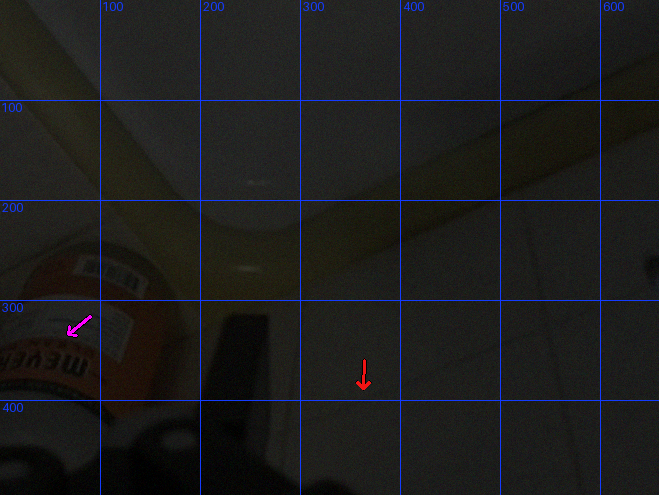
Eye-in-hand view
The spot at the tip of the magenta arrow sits 36.9 cm from the camera.
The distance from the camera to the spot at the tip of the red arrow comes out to 35.7 cm.
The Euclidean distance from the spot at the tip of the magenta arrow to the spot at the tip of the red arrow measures 11.8 cm.
